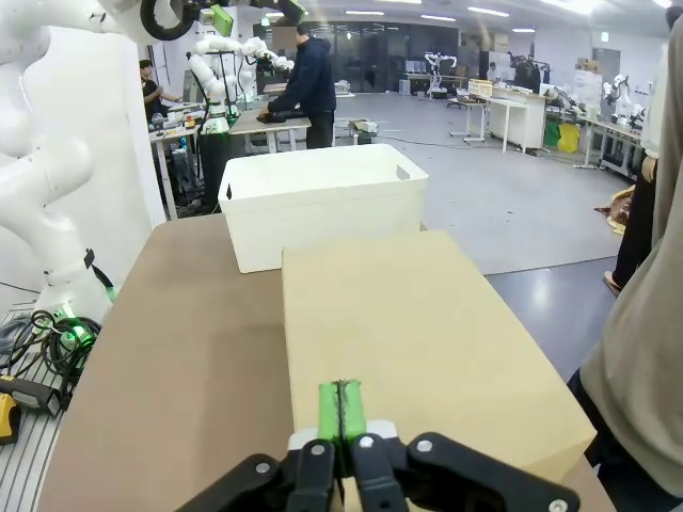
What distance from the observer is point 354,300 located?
0.388 metres

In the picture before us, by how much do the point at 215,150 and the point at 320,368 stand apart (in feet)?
10.264

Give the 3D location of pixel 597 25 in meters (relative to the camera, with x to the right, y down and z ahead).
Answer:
(4.008, -3.758, 4.280)

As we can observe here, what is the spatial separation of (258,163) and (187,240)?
8.79 inches

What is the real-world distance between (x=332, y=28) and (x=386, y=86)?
51.94 inches

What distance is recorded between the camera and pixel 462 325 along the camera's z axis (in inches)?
13.65

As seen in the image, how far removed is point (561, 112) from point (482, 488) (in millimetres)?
6017

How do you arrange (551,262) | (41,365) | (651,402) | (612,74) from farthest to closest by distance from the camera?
(612,74), (551,262), (41,365), (651,402)

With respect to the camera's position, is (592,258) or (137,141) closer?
(137,141)

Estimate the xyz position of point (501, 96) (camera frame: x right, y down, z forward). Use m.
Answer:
(2.351, -2.478, 5.028)

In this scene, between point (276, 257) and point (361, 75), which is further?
point (361, 75)

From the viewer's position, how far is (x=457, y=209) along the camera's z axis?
10.672 feet

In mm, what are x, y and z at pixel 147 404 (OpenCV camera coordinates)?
(-236, 171, 413)

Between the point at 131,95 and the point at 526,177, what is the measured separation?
158.51 inches

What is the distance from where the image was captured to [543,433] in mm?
238

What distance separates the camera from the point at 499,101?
4.817 metres

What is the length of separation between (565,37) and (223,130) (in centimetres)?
553.3

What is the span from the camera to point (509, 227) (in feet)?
9.620

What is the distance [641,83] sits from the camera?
12.856ft

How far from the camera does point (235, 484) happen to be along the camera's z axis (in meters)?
0.087

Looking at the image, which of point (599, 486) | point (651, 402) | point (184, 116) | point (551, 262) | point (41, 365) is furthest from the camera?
point (184, 116)

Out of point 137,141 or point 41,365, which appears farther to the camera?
point 137,141

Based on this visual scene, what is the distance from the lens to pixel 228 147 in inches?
121.22
